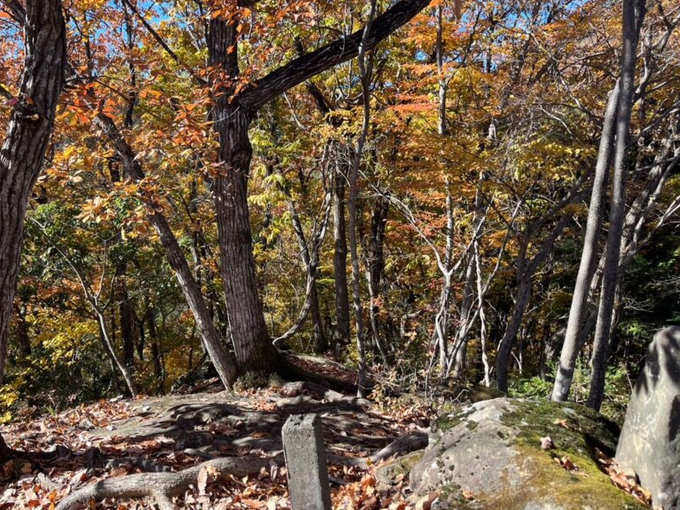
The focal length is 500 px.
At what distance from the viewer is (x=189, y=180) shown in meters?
9.91

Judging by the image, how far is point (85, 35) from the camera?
795 cm

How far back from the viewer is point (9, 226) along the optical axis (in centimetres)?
424

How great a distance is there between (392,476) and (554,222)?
10.6m

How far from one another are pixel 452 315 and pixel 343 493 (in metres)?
8.04

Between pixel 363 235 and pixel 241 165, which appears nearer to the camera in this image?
pixel 241 165

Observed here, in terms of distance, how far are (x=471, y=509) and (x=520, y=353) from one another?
14330mm

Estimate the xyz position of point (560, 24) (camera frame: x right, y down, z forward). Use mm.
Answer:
(3816, -4001, 8920)

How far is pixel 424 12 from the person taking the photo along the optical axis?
962 centimetres

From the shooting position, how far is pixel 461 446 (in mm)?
3527

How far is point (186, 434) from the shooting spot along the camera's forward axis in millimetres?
5612

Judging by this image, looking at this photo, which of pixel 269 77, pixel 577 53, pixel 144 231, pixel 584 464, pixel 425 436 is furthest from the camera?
pixel 144 231

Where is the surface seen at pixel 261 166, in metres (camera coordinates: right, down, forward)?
(-1.90, -2.12, 11.89)

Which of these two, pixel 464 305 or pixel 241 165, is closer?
pixel 241 165

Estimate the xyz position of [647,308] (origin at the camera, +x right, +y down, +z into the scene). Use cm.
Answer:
(757, 131, 1279)

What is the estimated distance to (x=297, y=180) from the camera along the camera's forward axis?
14015 millimetres

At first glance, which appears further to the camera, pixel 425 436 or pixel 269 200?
pixel 269 200

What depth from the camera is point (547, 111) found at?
8.06 meters

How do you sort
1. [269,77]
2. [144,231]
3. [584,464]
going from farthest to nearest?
[144,231]
[269,77]
[584,464]

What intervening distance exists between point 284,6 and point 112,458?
613 centimetres

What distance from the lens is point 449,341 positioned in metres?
12.2

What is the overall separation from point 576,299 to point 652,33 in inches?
177

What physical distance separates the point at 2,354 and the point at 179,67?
677 centimetres
